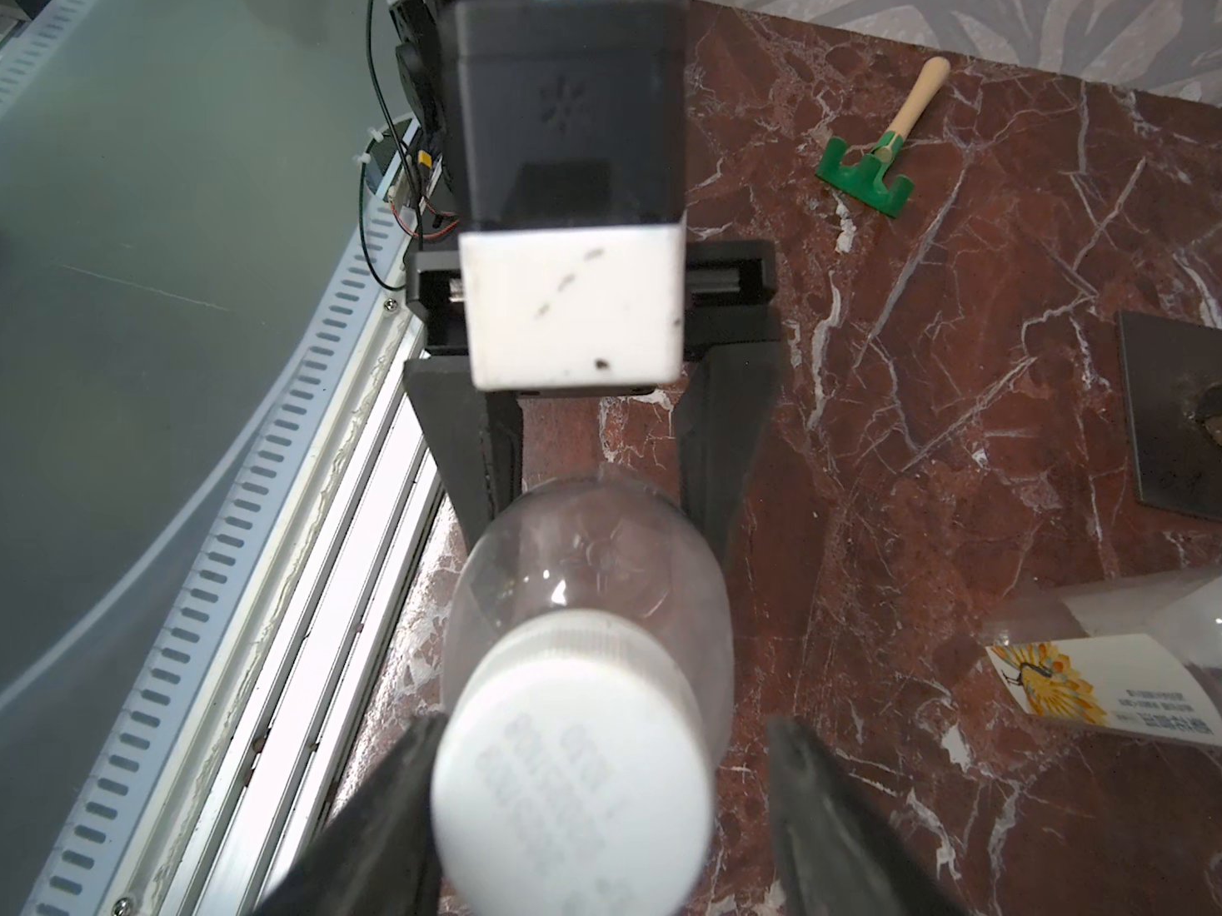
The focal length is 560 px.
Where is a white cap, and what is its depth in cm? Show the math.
Location: (570, 764)
Edge pixels: (436, 762), (709, 762)
Size in pixels = 709 - 436 = 273 px
Physical size ≈ 3.7 cm
Depth = focal length · physical size / size in pixels = 560 · 3.7 / 273 = 7.6 cm
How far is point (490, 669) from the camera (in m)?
0.081
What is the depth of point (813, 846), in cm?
7.5
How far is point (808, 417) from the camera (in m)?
0.397
